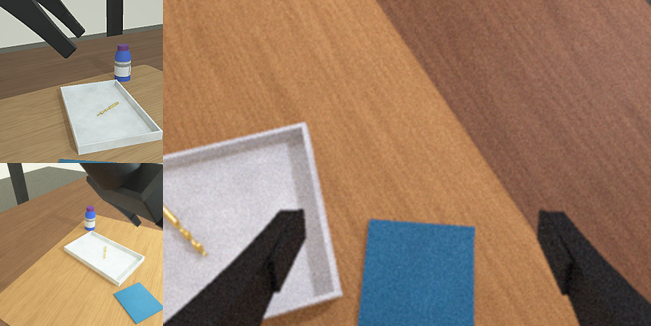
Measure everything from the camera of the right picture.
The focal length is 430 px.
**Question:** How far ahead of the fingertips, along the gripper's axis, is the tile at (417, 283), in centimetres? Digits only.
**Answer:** 14.3

